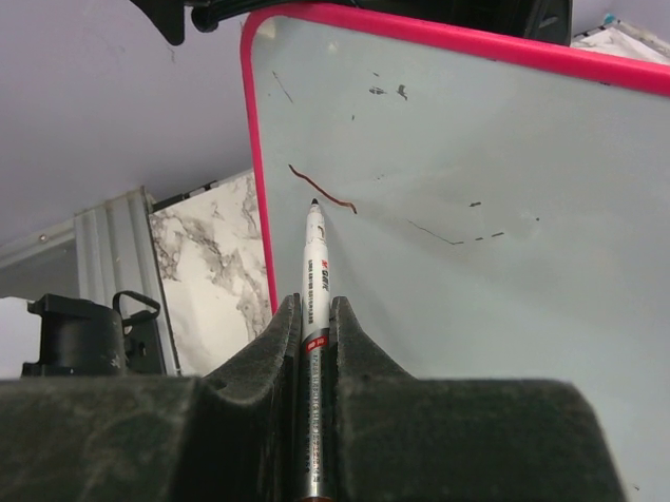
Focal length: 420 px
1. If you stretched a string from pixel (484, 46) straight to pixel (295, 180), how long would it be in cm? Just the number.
10.7
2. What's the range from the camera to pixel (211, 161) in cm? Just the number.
55.0
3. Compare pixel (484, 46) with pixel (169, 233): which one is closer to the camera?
pixel (484, 46)
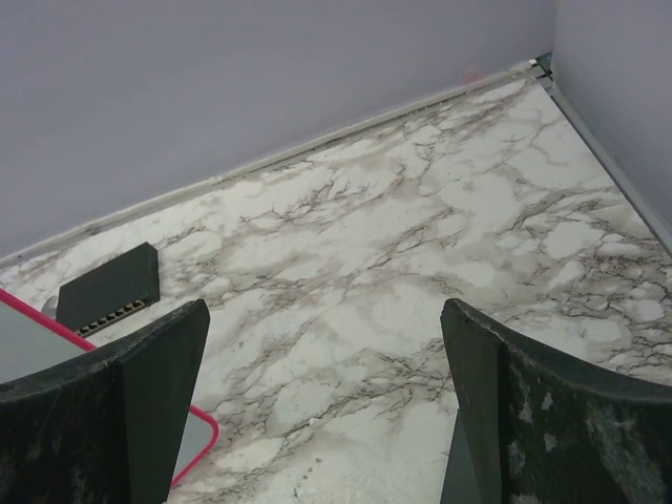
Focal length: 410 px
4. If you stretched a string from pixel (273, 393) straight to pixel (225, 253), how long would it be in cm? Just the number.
22.5
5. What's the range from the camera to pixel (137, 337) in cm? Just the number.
10.5
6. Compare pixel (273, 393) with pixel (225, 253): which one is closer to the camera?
pixel (273, 393)
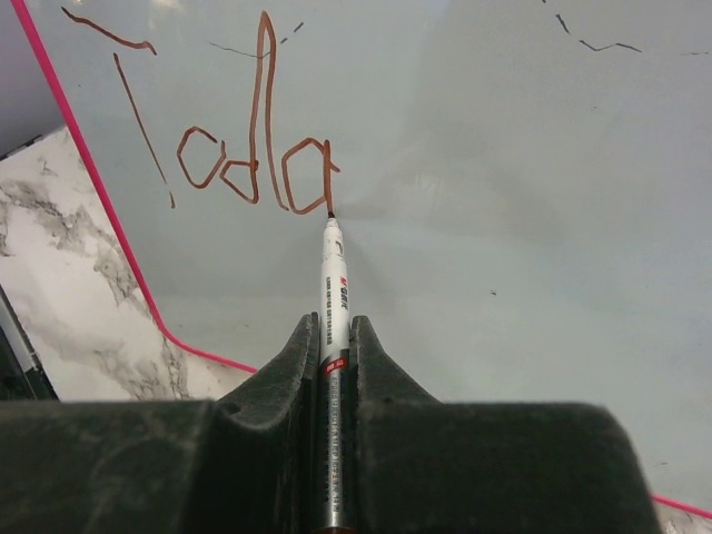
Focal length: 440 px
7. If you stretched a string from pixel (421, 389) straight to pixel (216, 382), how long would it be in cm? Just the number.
27.9
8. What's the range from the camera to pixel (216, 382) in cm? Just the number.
32.9
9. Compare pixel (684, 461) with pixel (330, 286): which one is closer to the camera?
pixel (330, 286)
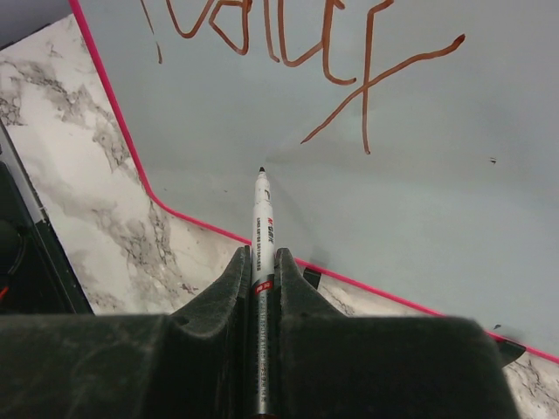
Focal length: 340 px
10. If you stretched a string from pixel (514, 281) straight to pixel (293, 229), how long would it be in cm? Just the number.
13.3
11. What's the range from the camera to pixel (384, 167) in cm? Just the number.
16.5
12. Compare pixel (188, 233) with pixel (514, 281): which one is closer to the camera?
pixel (514, 281)
